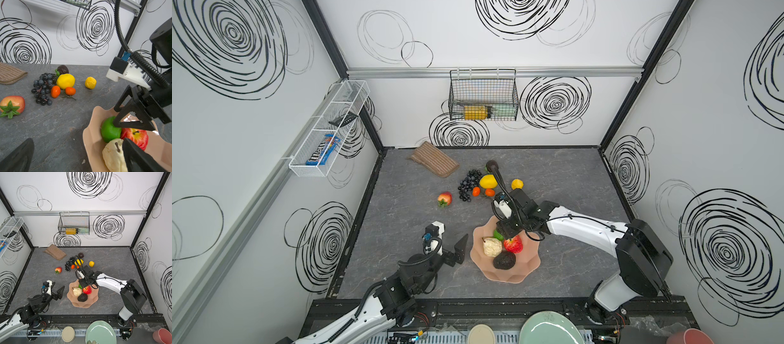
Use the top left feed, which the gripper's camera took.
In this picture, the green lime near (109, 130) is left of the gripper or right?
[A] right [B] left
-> A
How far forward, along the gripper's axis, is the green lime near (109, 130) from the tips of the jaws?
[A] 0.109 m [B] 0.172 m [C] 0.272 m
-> A
